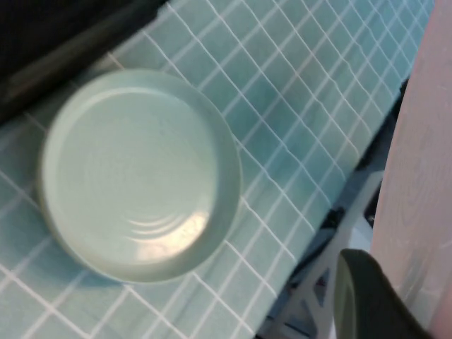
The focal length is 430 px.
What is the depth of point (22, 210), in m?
0.372
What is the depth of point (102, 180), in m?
0.400
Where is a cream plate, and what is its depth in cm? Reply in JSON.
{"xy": [138, 181], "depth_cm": 42.2}
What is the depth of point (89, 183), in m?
0.392
